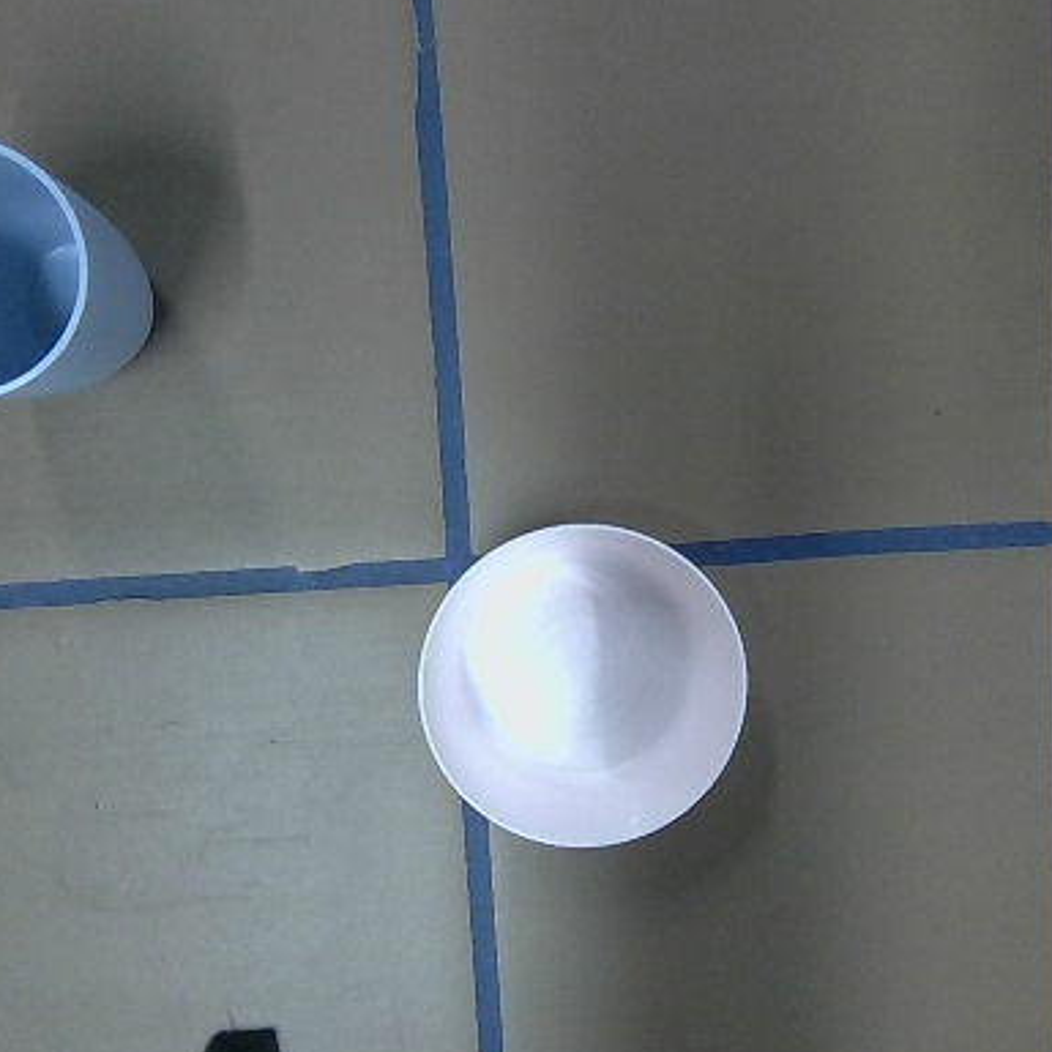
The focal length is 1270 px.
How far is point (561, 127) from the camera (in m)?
0.47
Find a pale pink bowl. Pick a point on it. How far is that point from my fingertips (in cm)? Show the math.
Where the fingertips would meet: pixel (660, 1049), depth ~ 16.0 cm
Pale pink bowl: pixel (583, 684), depth ~ 49.8 cm
Ahead = object depth - fingertip depth = 49.8 - 16.0 = 33.8 cm
Right of the fingertips ~ -0.4 cm
Down from the fingertips ~ -2.2 cm
Distance = sqrt(ahead**2 + right**2 + down**2) = sqrt(33.8**2 + (-0.4)**2 + (-2.2)**2) = 33.9 cm
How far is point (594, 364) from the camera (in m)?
0.49
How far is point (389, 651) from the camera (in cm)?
49.8
